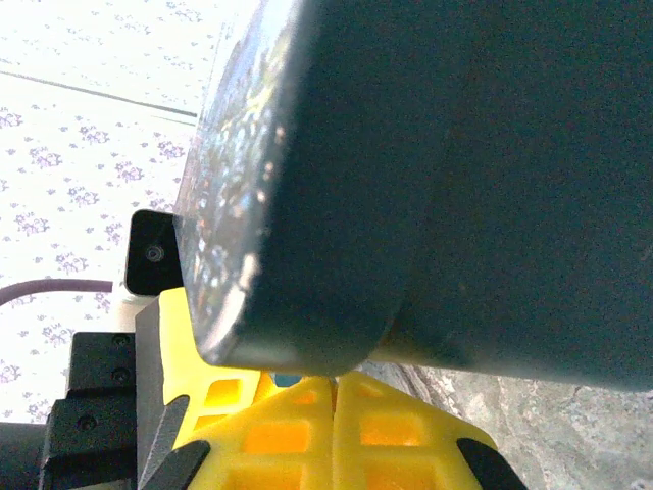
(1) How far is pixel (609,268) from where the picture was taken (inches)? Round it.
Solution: roughly 2 in
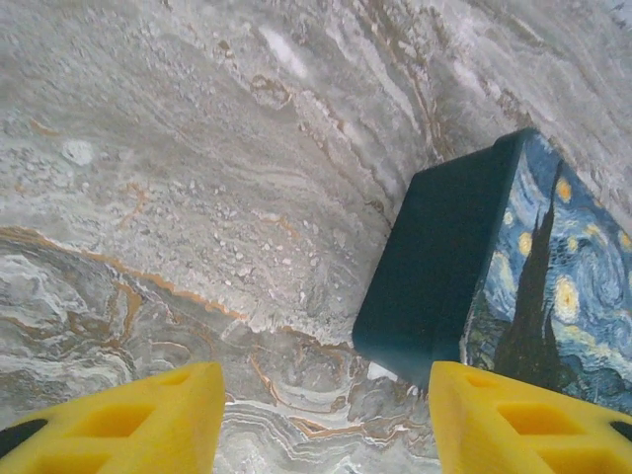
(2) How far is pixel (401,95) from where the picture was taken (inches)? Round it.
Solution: roughly 10 in
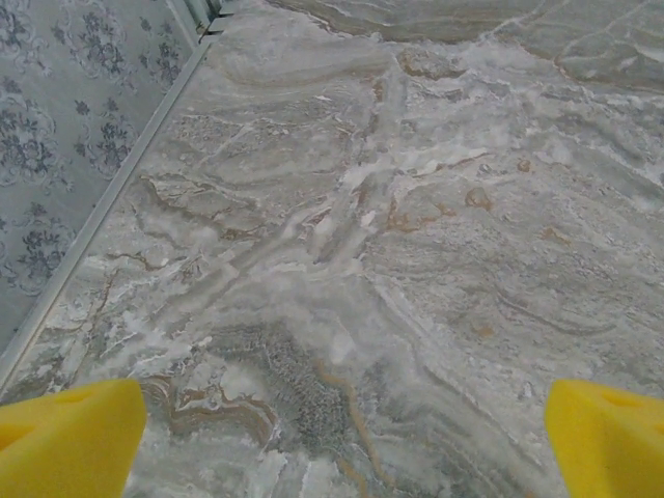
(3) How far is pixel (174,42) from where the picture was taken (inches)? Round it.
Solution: roughly 17 in
